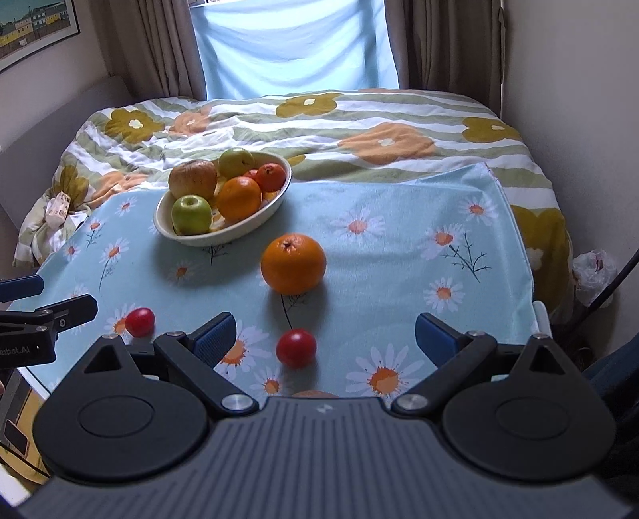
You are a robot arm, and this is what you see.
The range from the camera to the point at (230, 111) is 1189 millimetres.
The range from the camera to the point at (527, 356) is 68 millimetres.
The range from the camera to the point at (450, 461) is 38 millimetres.
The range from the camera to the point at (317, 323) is 264 millimetres.
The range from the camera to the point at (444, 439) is 45 millimetres.
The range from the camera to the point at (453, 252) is 300 millimetres.
